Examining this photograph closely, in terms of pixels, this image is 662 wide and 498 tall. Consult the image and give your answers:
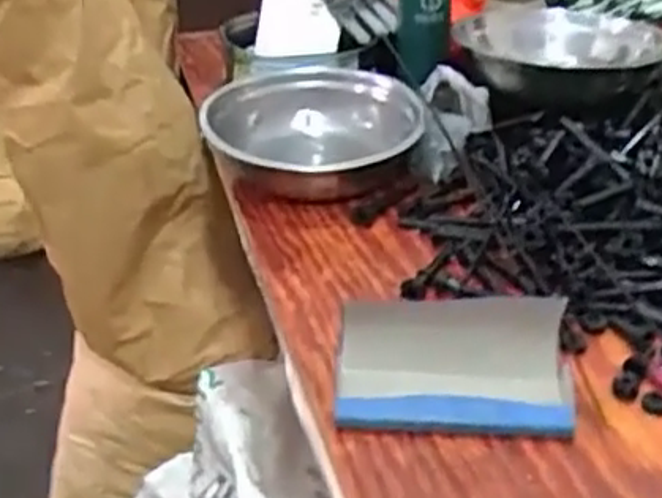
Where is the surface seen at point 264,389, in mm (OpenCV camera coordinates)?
(-86, 182, 1249)

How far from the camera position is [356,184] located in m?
0.965

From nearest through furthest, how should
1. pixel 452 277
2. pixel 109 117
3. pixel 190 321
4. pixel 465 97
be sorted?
pixel 452 277
pixel 465 97
pixel 109 117
pixel 190 321

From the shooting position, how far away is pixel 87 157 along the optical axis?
120.4cm

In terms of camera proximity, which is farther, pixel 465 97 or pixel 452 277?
pixel 465 97

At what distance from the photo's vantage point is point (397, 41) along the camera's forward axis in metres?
1.143

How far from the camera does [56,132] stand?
1167 millimetres

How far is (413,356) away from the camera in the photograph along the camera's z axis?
0.716 m

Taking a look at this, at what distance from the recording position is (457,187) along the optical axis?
954 mm

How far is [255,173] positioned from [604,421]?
437 mm

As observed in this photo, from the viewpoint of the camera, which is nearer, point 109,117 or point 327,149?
point 327,149

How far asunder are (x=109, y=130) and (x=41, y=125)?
0.081 m

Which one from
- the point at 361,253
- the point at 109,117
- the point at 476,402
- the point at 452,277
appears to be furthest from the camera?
the point at 109,117

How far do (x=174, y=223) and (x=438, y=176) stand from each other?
425mm

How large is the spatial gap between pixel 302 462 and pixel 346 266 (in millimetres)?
314

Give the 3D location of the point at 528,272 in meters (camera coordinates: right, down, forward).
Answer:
(0.165, 0.020, 0.810)

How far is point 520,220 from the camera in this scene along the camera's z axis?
2.914 ft

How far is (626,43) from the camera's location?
1034mm

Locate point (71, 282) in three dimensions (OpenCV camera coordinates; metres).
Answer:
(-0.345, 0.044, 1.286)

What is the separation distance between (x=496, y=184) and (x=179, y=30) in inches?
31.93

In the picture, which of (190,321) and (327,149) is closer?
(327,149)

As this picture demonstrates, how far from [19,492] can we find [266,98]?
3.313ft

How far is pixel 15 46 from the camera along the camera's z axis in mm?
1185
